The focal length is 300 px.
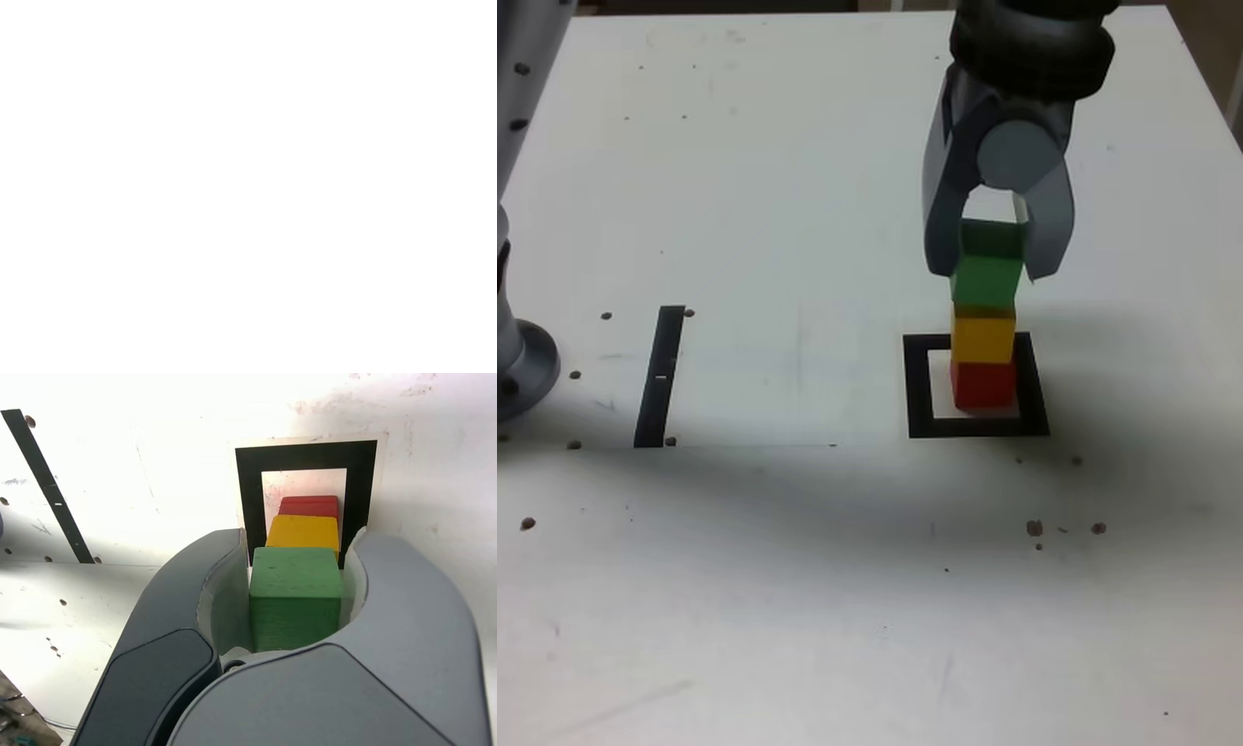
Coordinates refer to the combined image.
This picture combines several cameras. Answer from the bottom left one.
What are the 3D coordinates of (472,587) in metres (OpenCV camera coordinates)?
(0.185, 0.023, 0.246)

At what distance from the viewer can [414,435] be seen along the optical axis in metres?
0.192

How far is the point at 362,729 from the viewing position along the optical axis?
49 mm

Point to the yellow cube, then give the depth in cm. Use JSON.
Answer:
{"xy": [303, 532], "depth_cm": 18.1}

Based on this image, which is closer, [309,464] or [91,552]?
[309,464]

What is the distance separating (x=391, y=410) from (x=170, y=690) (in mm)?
203

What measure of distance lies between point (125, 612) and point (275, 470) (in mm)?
247

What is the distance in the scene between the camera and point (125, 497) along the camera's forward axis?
0.870ft

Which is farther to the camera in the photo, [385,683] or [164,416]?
[164,416]

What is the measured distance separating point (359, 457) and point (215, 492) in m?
0.110

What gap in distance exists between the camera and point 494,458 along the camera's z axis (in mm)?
191

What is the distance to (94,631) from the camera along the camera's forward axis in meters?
0.394

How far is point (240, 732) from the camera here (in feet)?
0.167

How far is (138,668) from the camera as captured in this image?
6.8 cm

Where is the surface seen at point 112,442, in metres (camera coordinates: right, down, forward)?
(-0.105, -0.093, 0.238)

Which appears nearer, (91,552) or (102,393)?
(102,393)

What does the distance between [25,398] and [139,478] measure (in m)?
0.102

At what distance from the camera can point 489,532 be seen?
21.8cm
